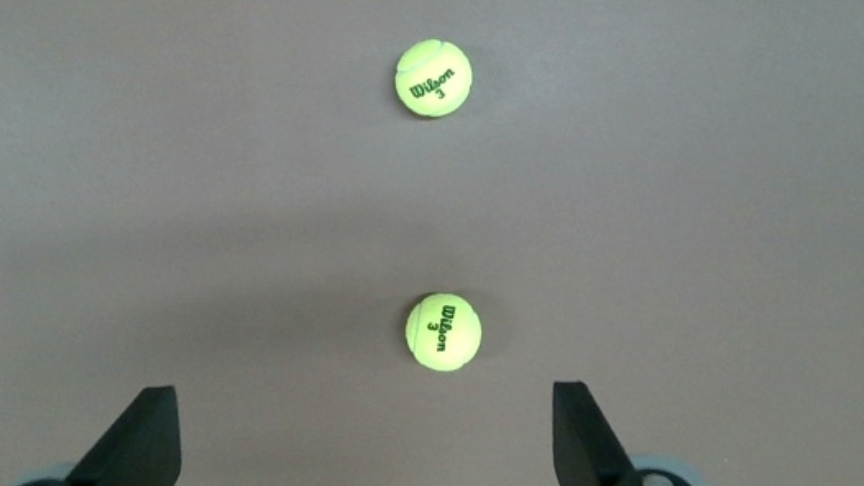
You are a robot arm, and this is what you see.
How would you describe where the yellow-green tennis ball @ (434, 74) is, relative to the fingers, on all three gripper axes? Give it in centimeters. right 3.7 centimeters, up 9.1 centimeters, forward 39.1 centimeters
